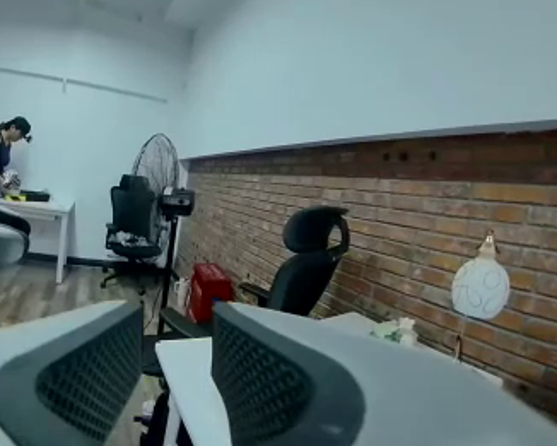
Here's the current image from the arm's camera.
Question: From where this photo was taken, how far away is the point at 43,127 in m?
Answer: approx. 1.92 m

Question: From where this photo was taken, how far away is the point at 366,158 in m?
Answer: approx. 1.15 m

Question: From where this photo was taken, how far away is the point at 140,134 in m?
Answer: approx. 2.63 m

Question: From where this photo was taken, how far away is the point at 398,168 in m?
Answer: approx. 1.04 m

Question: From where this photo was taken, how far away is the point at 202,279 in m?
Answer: approx. 1.80 m

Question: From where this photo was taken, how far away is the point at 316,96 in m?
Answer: approx. 1.18 m

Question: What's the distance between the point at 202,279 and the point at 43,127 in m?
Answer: approx. 2.43 m

